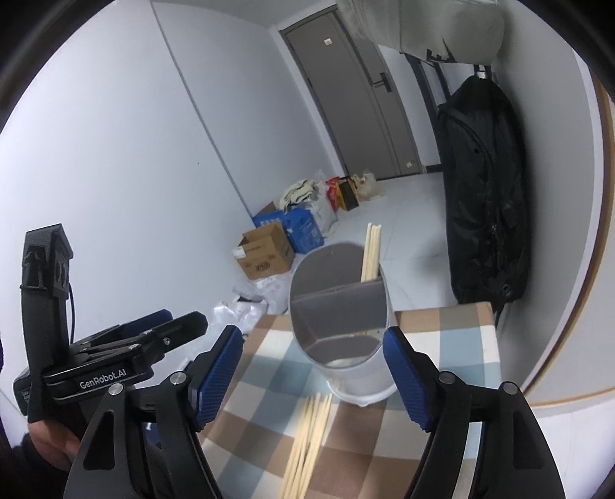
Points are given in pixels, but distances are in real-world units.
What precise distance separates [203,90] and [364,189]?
1494 mm

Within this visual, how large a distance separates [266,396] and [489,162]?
47.4 centimetres

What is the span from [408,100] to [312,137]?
3.380 ft

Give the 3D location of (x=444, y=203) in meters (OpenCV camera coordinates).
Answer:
(0.928, -0.449, 1.454)

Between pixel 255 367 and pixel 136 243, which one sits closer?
pixel 255 367

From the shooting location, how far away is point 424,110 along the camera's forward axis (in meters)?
1.67

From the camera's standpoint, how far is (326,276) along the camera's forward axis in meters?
0.28

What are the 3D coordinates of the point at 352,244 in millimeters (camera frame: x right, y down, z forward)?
(42, -24, 255)

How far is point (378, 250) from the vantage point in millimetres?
223

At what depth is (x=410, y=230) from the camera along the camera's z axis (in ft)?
4.42

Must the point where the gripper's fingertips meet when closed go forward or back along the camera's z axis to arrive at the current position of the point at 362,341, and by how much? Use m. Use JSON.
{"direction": "forward", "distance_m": 0.096}

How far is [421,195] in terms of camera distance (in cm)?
168.9

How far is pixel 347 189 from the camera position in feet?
6.17

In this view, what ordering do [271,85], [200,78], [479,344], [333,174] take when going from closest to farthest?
[479,344]
[200,78]
[271,85]
[333,174]

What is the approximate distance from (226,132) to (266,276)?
0.95 m

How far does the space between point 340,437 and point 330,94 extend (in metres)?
2.62

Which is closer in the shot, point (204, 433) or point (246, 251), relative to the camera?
point (204, 433)

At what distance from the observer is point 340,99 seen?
6.413 feet

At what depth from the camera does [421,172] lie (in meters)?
2.11

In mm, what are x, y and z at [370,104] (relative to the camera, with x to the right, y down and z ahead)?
(554, -1585, 1868)

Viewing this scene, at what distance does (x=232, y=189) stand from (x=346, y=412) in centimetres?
134.3

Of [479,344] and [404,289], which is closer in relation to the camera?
[479,344]

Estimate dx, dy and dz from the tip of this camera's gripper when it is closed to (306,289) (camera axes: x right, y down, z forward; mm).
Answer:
(-9, -10, 148)

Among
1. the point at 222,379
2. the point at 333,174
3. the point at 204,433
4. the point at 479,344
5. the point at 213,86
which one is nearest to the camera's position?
the point at 222,379

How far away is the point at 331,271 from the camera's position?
0.28 metres

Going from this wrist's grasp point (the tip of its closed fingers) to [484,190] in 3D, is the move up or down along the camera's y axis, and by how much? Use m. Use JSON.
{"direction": "up", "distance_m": 0.142}

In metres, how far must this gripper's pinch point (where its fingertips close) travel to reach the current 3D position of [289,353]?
0.29
